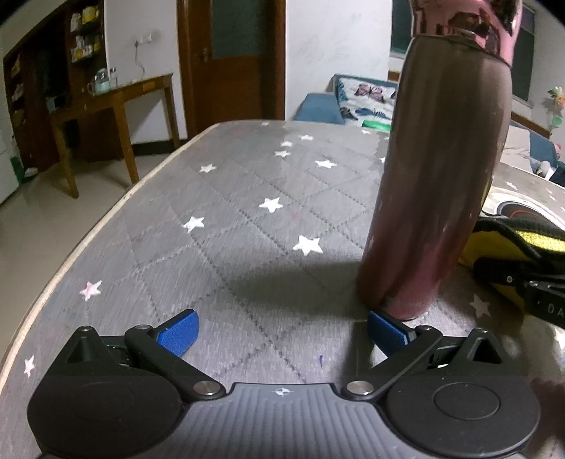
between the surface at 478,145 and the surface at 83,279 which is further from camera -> the surface at 83,279
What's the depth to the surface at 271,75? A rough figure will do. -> 1.91 m
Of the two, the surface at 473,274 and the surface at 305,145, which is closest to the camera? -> the surface at 473,274
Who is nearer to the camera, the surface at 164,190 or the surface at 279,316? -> the surface at 279,316
